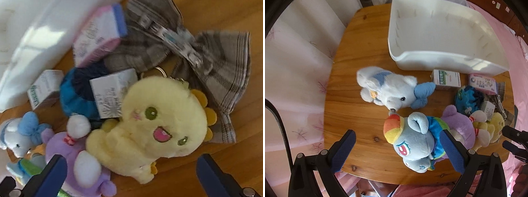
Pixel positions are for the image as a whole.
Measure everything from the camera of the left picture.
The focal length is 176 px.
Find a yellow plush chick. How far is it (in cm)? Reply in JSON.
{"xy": [158, 126], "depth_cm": 12.5}
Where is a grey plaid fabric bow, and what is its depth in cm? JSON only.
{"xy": [200, 52], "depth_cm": 13.9}
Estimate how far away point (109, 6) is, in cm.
15.4
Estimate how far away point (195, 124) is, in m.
0.120
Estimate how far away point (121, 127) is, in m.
0.144
